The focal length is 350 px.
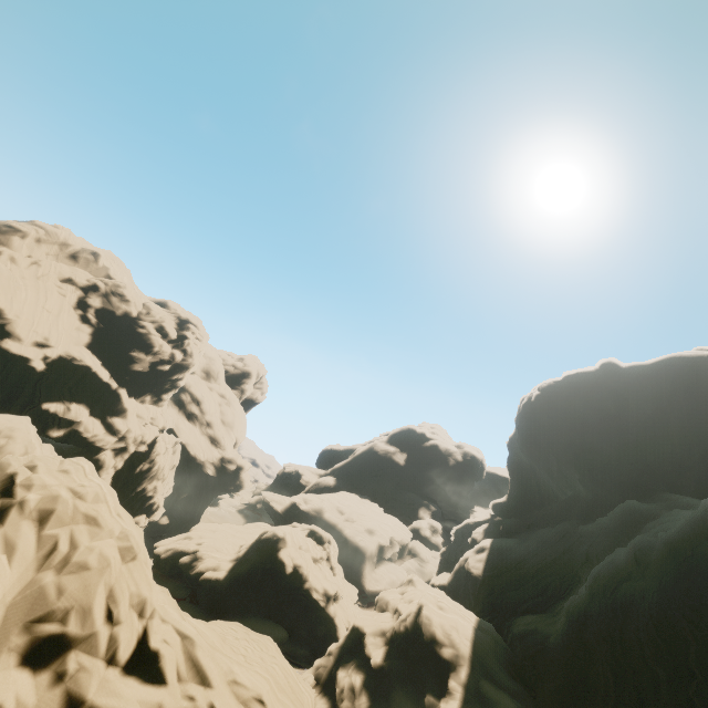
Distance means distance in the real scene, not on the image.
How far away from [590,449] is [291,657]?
42770 mm

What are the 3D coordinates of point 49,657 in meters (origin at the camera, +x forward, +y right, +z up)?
(10.49, -9.03, -9.00)

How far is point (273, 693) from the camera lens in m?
12.9

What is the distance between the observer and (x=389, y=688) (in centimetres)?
2894

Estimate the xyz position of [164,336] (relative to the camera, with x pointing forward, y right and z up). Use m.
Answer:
(58.97, -31.60, 2.86)

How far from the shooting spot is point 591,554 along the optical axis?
36312 mm

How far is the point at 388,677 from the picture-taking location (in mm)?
29531

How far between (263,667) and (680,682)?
82.7 feet

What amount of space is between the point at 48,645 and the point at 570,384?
57.0 meters

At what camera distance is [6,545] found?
1166cm

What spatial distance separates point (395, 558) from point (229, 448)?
44547 mm

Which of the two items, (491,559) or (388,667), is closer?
(388,667)

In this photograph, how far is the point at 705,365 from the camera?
3975 centimetres

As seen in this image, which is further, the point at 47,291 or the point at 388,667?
the point at 47,291

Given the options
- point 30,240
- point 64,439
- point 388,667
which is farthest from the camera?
point 30,240

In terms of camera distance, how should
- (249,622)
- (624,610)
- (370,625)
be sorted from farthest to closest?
(249,622) > (370,625) > (624,610)

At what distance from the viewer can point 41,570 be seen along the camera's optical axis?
11641 millimetres

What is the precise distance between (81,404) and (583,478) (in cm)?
6639

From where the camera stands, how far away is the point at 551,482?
5275cm

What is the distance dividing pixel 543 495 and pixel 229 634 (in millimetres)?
52303

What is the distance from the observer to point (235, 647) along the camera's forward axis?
14516 millimetres

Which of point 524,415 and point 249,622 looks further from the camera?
point 524,415

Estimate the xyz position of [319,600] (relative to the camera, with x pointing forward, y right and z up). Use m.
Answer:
(41.72, -4.11, -29.01)
